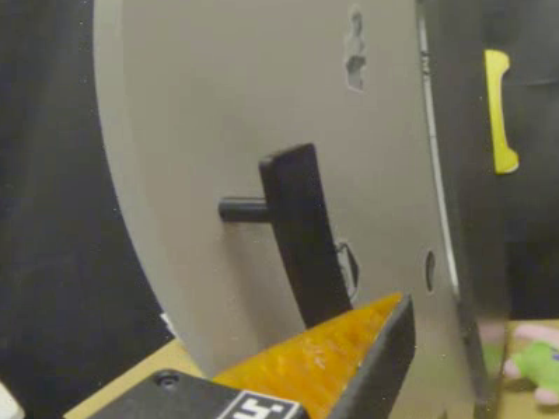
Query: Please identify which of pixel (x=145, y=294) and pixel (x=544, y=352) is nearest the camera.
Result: Pixel (x=544, y=352) is closest.
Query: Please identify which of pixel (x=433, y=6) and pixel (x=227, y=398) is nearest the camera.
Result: Pixel (x=227, y=398) is closest.
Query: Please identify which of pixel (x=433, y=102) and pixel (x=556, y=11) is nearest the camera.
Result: Pixel (x=433, y=102) is closest.
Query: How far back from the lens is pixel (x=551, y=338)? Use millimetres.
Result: The depth is 573 millimeters.
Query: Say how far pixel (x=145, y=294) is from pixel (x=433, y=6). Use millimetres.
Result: Looks like 1288 millimeters.
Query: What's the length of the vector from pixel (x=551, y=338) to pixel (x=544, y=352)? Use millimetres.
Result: 28 millimeters or so.
